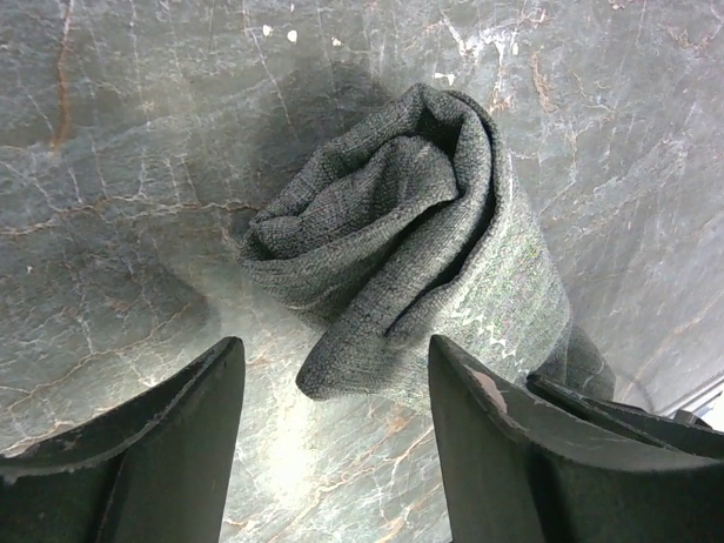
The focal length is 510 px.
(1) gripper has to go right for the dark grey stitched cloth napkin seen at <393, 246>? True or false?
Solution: true
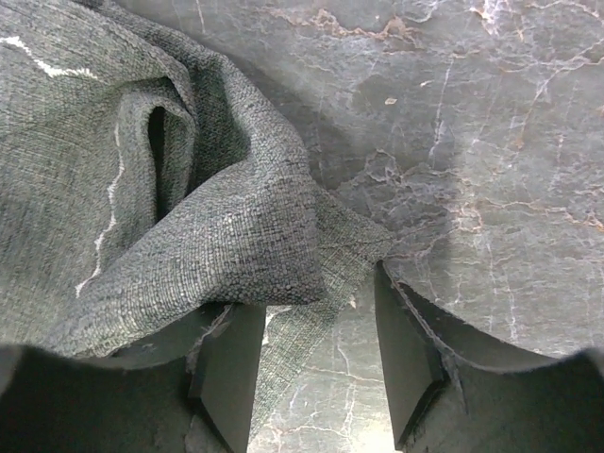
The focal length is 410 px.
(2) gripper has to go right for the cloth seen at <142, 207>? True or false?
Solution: false
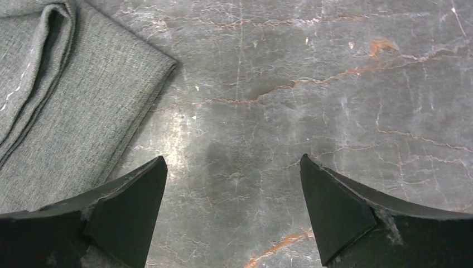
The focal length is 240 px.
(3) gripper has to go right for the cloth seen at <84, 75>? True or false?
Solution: false
